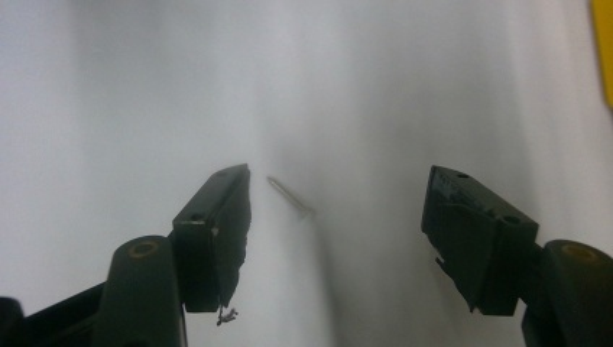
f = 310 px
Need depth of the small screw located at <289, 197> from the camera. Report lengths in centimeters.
Roughly 14.0 cm from the viewpoint.
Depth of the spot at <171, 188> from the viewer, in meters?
Close to 0.141 m.
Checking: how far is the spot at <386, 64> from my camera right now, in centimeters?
That's 14.2 cm.
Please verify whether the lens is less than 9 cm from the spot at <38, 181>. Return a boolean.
False
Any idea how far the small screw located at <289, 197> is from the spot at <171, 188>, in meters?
It comes to 0.054 m.
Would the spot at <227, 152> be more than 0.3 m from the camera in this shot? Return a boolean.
False
